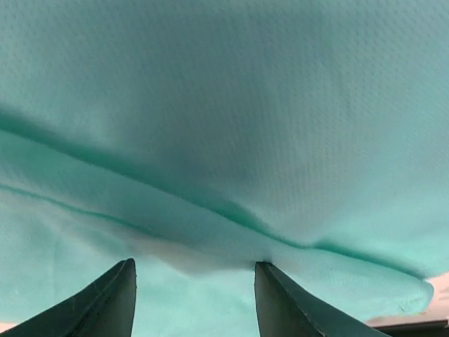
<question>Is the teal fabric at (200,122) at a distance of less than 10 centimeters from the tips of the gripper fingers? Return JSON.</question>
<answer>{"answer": true}</answer>
